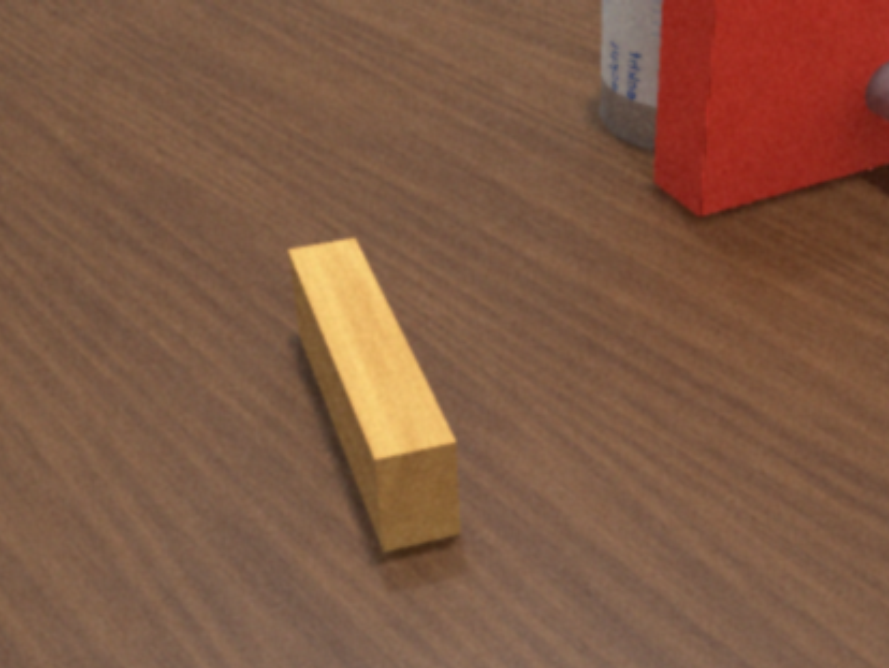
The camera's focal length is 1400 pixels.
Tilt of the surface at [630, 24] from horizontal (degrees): 90
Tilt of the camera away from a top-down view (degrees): 57
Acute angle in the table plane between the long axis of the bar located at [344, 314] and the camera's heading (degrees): 15
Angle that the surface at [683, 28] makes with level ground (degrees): 90
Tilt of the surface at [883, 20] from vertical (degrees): 0
